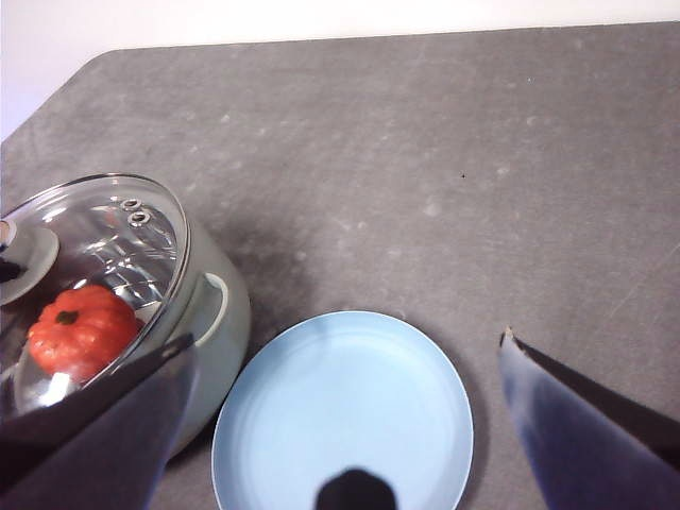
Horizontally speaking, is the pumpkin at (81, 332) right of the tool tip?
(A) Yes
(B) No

B

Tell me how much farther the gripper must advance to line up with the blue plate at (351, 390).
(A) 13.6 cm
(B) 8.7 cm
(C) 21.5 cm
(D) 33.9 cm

C

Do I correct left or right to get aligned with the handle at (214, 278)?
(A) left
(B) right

A

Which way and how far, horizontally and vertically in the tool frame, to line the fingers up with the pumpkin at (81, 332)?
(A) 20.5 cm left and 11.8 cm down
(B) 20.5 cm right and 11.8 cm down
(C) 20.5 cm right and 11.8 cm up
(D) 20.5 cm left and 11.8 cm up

A

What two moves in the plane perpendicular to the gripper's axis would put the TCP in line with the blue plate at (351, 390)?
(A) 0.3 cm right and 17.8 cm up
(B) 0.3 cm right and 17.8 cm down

B

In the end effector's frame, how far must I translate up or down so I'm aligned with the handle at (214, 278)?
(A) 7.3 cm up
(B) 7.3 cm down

B

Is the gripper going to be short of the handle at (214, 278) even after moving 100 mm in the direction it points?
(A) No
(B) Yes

B

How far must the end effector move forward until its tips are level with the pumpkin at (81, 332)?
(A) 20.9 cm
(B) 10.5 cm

A

